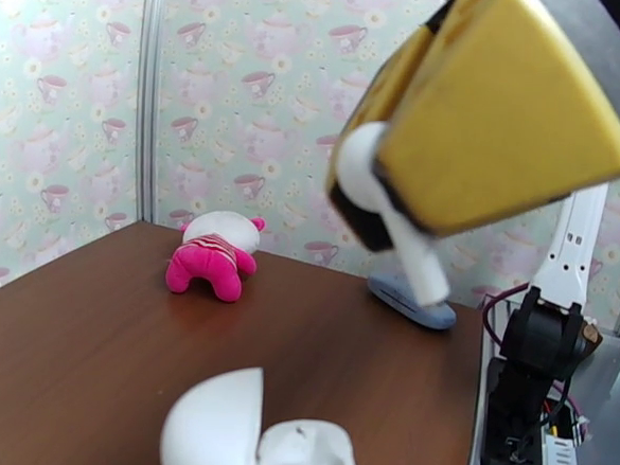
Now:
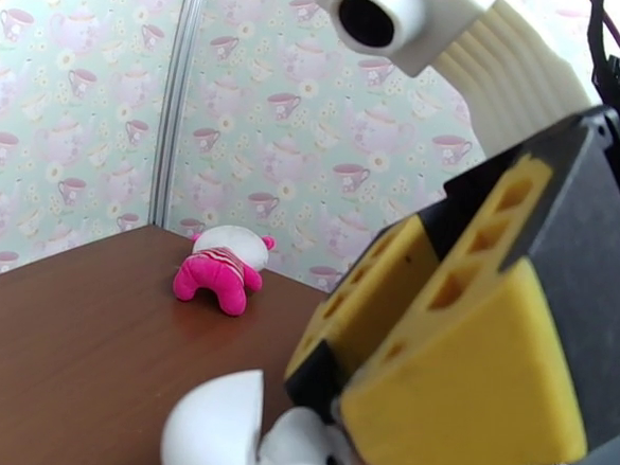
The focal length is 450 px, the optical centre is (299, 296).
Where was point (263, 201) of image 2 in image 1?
[249, 183]
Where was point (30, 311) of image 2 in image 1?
[25, 325]
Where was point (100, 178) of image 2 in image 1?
[82, 181]
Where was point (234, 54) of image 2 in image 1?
[203, 40]
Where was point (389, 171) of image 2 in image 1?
hidden
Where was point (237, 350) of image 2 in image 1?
[237, 336]
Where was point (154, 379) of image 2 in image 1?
[154, 377]
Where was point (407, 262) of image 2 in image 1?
moved
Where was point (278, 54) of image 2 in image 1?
[246, 34]
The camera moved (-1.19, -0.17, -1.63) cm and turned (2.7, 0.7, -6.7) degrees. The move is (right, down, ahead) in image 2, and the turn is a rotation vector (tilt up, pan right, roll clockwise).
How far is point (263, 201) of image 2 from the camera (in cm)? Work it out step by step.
Same point in image 1: (249, 183)
Lens distortion: small
Without the rotation = (249, 183) rotated by (-2.7, -0.7, 6.7) degrees = (256, 200)
Parallax in x = 256 - 263 = -7 px, too small to triangulate
Depth by eye ≈ 87.9 cm
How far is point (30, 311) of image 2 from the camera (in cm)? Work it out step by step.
Same point in image 1: (25, 325)
Lens distortion: too large to triangulate
Depth by eye ≈ 53.0 cm
